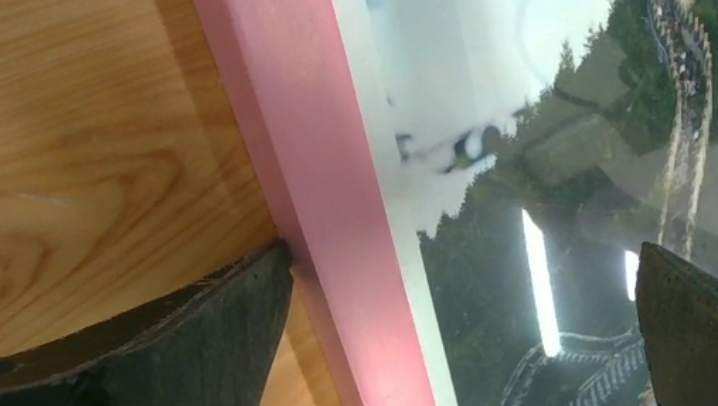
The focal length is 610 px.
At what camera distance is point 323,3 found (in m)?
0.129

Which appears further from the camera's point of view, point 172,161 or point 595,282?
point 595,282

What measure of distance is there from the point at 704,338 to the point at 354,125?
8.5cm

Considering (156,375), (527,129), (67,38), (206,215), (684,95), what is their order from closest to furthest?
(156,375)
(67,38)
(206,215)
(527,129)
(684,95)

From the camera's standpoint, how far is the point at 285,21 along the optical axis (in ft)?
0.413

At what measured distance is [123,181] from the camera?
13.4 cm

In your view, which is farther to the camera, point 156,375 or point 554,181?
point 554,181

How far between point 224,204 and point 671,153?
0.547 ft

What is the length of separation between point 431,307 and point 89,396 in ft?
0.365

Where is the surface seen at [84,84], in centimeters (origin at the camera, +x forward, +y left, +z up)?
(12.4, 5.1, 2.3)

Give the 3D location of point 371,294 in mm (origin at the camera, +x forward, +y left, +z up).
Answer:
(162, -4, -24)

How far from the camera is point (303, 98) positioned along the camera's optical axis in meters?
0.133

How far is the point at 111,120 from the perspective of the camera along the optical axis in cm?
12.9

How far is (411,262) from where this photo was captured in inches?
6.54

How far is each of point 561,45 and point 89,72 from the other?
0.392ft

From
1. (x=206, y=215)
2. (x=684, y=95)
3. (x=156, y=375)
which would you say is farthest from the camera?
(x=684, y=95)

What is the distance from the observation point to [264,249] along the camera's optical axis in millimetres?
142

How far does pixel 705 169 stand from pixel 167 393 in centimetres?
22.4

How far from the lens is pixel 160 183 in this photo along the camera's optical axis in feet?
0.452

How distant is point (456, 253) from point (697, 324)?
3.12 inches

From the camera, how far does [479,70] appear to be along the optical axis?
15.7cm

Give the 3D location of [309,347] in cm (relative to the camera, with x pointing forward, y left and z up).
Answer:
(17.4, 1.3, -4.0)

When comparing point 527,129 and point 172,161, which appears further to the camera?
point 527,129
